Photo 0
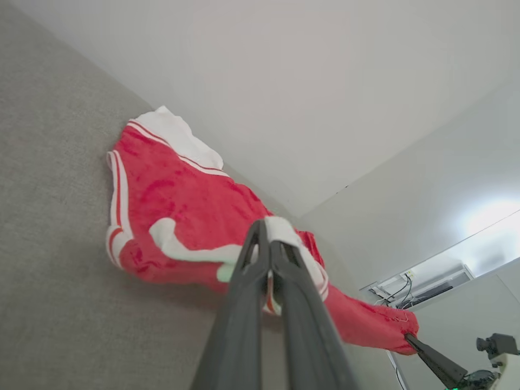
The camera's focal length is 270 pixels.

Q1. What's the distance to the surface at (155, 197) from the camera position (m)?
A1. 0.267 metres

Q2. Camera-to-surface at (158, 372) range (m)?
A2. 0.196 metres

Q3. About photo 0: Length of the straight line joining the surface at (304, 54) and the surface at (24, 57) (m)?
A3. 0.469 metres

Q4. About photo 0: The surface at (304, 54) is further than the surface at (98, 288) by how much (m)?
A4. 0.362 metres

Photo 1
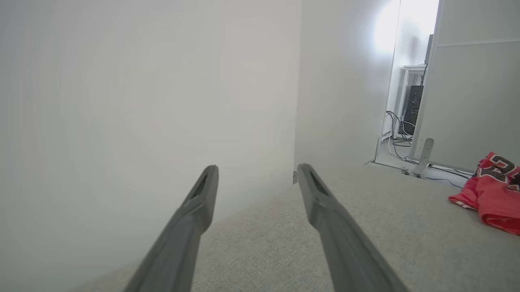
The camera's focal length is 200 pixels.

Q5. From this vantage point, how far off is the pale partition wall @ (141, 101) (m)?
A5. 0.332 metres

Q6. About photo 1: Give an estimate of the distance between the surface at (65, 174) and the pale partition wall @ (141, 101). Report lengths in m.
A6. 0.154 metres

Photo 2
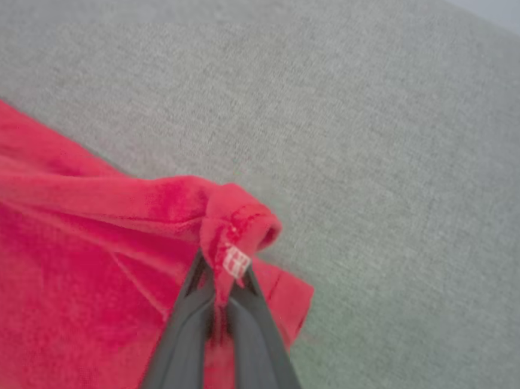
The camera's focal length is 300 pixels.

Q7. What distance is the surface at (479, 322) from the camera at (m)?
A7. 0.173 metres

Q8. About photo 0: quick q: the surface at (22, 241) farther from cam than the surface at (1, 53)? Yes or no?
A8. no

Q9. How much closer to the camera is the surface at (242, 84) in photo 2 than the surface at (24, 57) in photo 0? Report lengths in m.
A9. 0.061 metres

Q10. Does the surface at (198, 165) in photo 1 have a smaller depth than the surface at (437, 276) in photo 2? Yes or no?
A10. no

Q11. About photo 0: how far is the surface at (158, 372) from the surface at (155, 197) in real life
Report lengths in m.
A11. 0.147 metres

